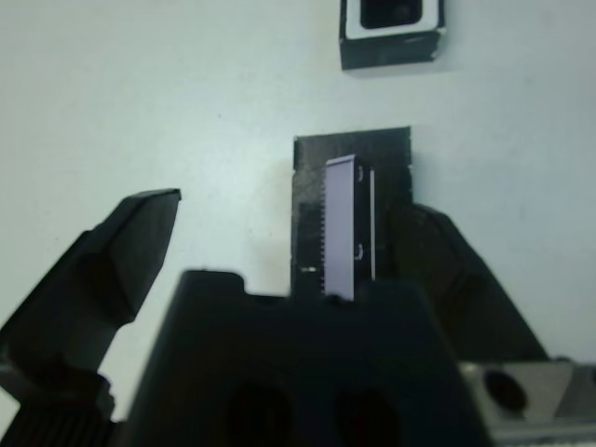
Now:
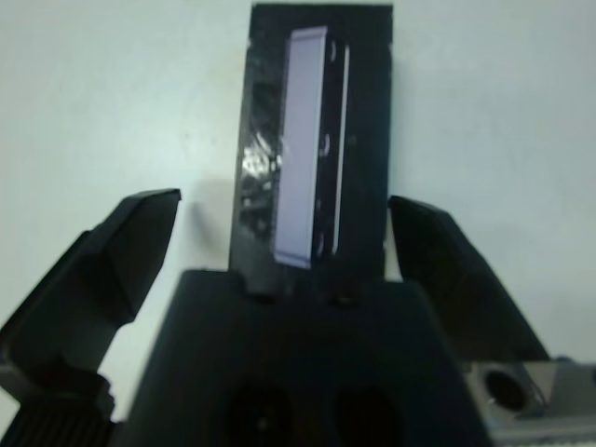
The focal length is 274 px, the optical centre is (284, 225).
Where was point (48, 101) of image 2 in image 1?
hidden
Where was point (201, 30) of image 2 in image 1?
[255, 143]
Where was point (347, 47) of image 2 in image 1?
[372, 170]
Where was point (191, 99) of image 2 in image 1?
[251, 200]
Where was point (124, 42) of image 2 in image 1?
[198, 158]
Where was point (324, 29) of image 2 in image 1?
[352, 153]
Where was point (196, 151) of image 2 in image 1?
[257, 242]
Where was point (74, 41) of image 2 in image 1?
[162, 159]
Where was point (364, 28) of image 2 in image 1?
[386, 149]
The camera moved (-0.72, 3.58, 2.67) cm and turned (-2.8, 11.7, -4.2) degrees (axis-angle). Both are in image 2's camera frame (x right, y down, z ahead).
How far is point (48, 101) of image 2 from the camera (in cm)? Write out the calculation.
Match in image 1: hidden, so can't triangulate
Depth by eye ≈ 14.1 cm
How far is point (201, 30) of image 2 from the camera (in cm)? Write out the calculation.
Match in image 1: (255, 143)
Lens distortion: small
Without the rotation = (255, 143) rotated by (2.8, -11.7, 4.2) degrees = (202, 120)
Shift in y = 120 − 30 = 90 px
Pixels from centre = 120 − 225 = -105 px
Depth = (focal length × move down − pixels from centre × move ahead) / shift = (274 × 3.58 − (-105) × 2.67) / 90 = (980.92 − (-280.35)) / 90 = 1261.27 / 90 = 14.0 cm
